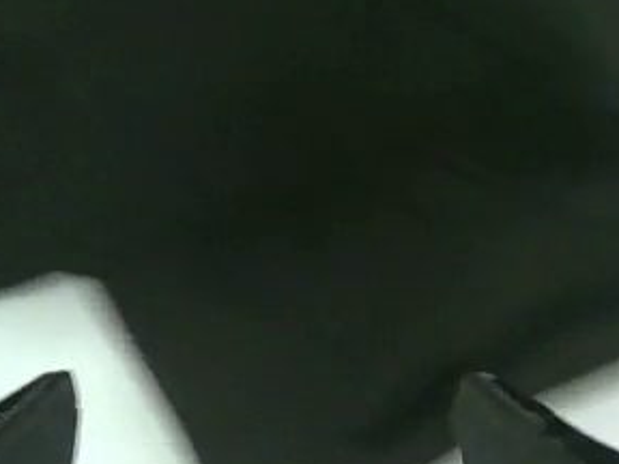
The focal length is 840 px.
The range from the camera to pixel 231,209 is 0.297 metres.
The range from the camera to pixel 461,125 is 0.311 metres.
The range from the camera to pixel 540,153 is 0.320 metres.
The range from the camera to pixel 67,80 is 0.276 metres.
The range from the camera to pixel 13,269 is 0.282 metres.
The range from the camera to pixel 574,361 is 0.339 metres.
